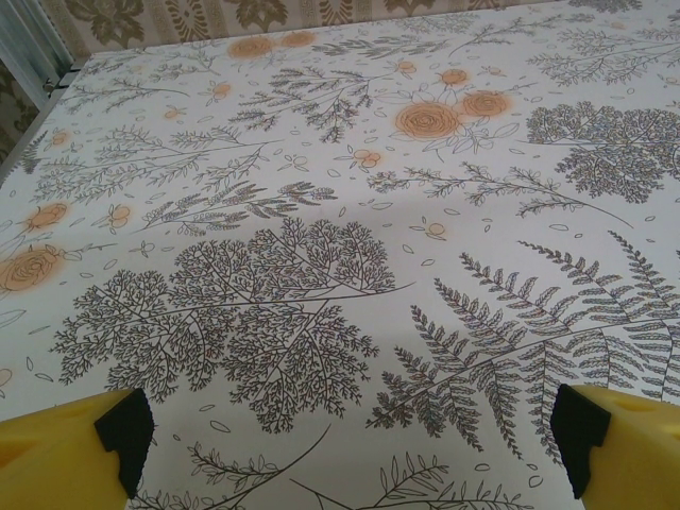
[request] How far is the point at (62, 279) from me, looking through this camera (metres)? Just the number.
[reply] 0.208
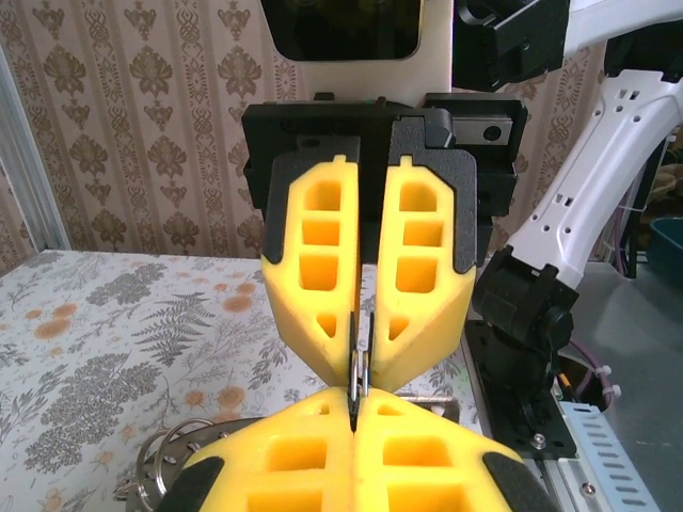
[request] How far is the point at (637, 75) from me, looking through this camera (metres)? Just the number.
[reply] 0.354
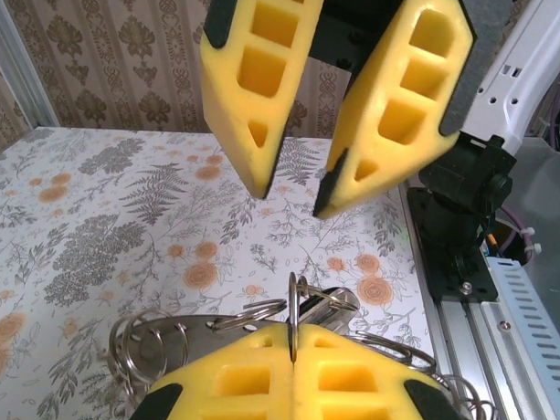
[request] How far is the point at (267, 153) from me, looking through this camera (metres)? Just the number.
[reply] 0.088
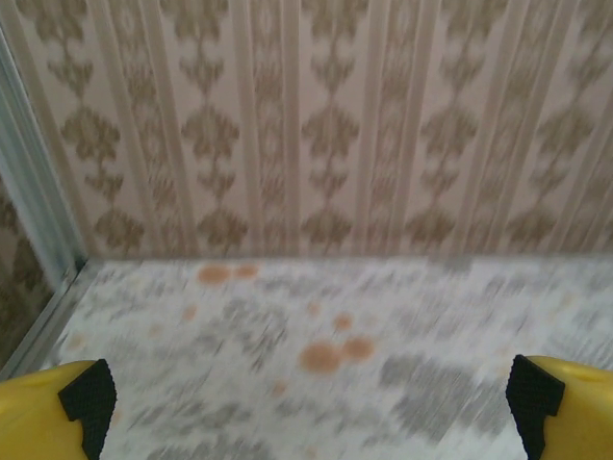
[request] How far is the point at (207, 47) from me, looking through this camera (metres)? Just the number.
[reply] 0.427
